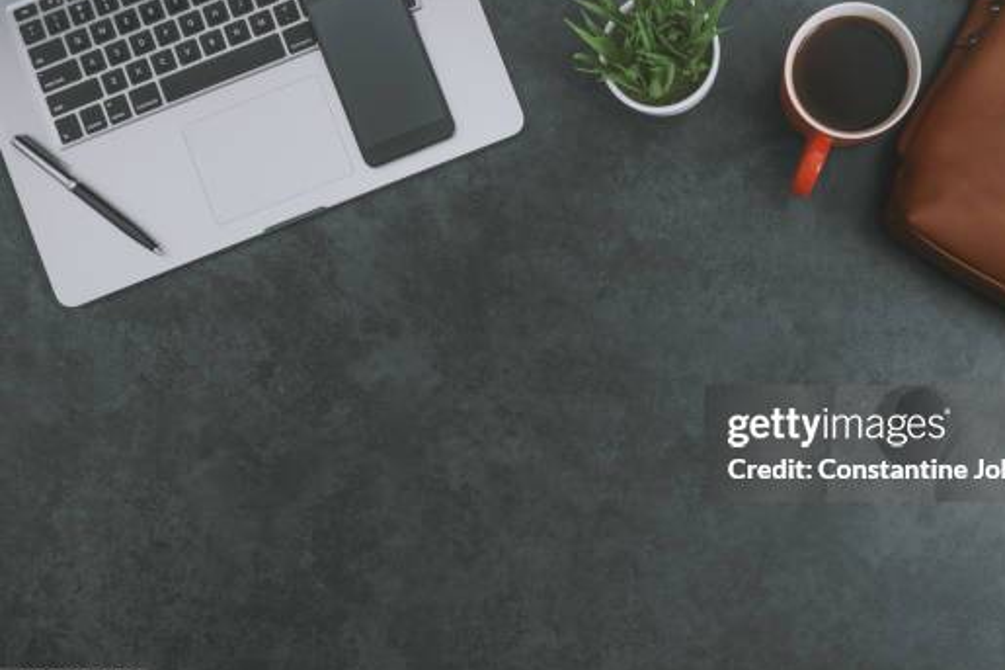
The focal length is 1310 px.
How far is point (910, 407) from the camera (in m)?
0.930
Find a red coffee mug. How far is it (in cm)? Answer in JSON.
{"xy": [822, 131], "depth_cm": 85.8}
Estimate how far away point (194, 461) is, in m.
0.950
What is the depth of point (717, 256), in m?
0.936
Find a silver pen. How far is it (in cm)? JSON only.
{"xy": [82, 192], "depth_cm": 91.2}
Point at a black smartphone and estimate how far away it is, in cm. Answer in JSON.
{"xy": [379, 63], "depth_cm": 90.0}
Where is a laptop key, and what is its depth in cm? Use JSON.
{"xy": [223, 67], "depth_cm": 90.9}
